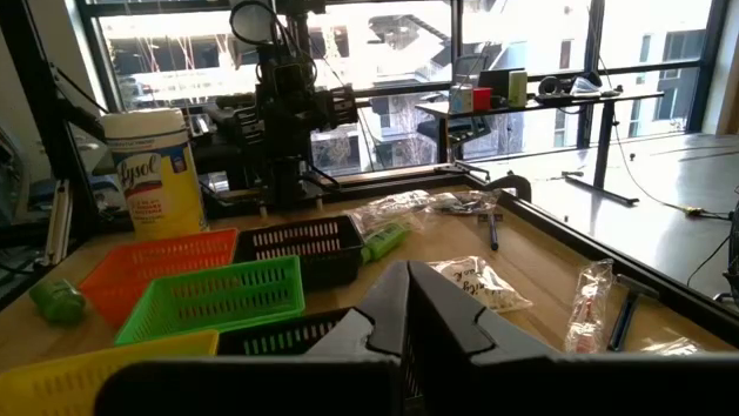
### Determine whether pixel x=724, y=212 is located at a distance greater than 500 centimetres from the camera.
No.

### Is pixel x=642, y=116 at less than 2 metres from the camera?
No.

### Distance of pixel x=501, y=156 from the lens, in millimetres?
3932 millimetres.

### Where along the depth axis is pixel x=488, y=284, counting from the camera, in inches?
15.6 inches.

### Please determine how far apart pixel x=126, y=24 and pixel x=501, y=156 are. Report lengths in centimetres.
359.4 centimetres.

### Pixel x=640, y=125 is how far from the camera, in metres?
4.333 metres.

